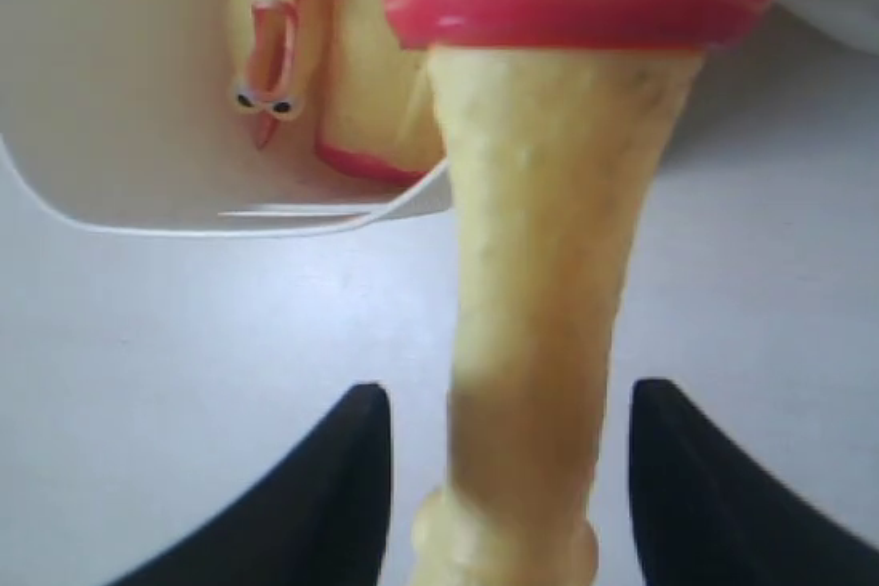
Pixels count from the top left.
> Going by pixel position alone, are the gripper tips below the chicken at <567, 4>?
Yes.
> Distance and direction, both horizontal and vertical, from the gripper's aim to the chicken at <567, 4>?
That's 7 millimeters to the right and 64 millimeters up.
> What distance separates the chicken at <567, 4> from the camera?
About 96 millimeters.
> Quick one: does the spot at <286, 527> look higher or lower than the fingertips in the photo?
The spot at <286, 527> is lower in the photo.
